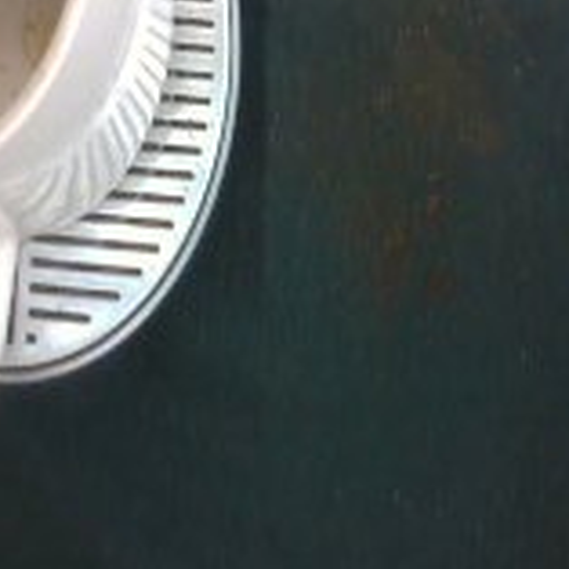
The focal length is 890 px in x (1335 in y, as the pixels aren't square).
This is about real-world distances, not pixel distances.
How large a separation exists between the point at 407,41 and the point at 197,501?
0.440ft

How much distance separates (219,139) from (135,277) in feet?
0.14

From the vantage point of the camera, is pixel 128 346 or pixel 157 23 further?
pixel 128 346

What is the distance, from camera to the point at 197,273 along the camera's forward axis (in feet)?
1.06

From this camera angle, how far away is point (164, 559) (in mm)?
318

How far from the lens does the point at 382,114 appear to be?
1.056 ft

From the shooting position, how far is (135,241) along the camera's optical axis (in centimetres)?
30.1

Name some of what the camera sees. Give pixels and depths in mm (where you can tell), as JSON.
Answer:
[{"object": "mug", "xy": [16, 81]}, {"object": "slotted drip tray", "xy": [139, 208], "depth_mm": 300}]

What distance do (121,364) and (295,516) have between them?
7.2 centimetres

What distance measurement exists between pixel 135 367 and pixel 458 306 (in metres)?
0.12

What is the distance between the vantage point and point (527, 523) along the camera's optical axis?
314 mm

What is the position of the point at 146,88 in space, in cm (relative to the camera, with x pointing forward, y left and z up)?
(29.0, 4.4, 4.2)

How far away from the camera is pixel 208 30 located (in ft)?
0.99

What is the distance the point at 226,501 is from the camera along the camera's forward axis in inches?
12.53

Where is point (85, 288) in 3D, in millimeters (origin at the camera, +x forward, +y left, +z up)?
(301, 66, -1)

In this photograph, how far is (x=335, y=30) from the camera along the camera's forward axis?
324 millimetres

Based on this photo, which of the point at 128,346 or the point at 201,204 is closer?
the point at 201,204
